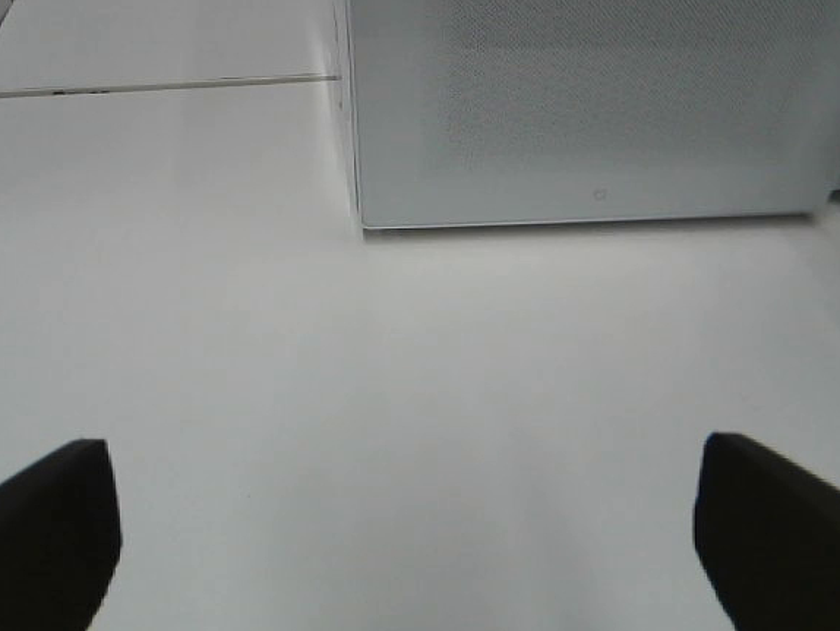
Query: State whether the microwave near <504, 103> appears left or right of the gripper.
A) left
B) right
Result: B
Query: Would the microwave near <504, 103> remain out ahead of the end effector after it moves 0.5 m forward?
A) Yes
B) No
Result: B
